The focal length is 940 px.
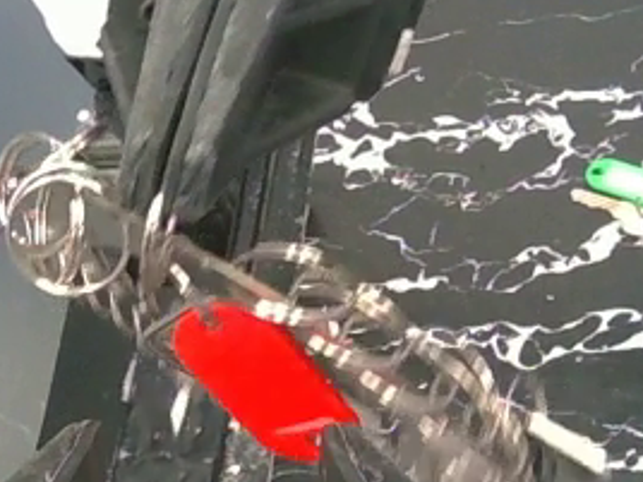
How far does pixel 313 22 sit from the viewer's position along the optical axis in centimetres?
17.5

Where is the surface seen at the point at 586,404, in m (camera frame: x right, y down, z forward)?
(0.138, 0.086, 0.504)

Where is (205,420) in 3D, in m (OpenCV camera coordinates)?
(-0.070, 0.107, 0.552)

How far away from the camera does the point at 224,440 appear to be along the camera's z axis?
0.544 meters

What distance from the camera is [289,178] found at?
0.616m

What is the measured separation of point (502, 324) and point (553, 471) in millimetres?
87

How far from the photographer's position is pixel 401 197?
1.942 feet

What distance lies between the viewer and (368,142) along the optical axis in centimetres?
61.8

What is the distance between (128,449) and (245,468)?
7.5cm

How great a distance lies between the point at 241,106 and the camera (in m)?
0.142

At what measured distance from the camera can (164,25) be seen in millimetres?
142

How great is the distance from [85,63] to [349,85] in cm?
36.3

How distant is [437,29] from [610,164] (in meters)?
0.155

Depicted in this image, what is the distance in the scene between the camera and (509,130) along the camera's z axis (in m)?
0.597

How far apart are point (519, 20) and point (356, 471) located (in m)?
0.557

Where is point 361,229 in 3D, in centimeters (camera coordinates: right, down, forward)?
(2.3, -0.7, 58.8)

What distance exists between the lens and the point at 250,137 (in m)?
0.164

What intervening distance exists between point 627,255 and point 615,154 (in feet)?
0.218
